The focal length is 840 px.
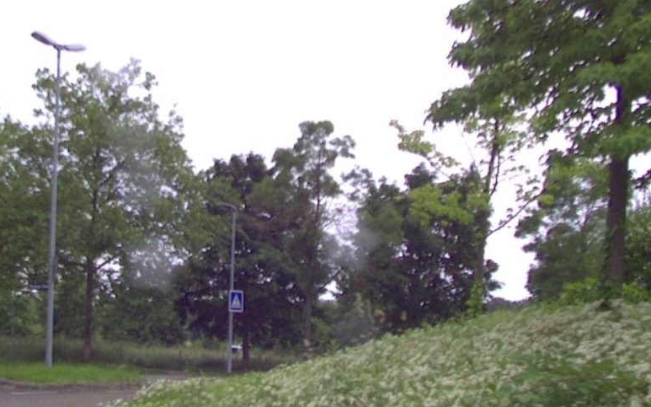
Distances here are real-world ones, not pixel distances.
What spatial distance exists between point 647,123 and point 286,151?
73.2 feet

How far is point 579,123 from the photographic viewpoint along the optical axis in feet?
30.9

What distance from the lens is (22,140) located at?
31.8 m

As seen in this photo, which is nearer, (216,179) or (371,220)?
(371,220)

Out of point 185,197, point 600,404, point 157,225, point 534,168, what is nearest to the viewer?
point 600,404

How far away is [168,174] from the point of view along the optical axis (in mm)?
37062

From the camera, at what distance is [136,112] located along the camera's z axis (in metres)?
34.8

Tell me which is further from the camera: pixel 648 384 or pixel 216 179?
pixel 216 179

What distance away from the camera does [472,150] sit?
44.9 ft

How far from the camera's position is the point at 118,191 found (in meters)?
34.1

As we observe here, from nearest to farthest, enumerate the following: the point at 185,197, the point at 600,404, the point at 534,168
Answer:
the point at 600,404, the point at 534,168, the point at 185,197

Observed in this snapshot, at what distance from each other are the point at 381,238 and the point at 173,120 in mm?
11773

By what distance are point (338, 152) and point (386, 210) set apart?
15.2ft

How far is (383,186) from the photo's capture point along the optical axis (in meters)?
37.6

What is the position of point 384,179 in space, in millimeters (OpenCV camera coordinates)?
(2453, -998, 37707)

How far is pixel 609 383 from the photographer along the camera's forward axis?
5.38 metres

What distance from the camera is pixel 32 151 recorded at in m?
31.7

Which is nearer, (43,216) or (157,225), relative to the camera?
(43,216)

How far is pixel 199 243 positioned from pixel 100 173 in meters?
4.91

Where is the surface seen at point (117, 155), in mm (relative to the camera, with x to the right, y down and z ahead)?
(-8753, -1952, 34680)

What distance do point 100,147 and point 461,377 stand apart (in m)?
27.3

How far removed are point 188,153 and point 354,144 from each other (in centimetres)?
914

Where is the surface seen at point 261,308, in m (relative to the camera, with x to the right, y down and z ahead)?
(-3.00, 4.69, 38.17)
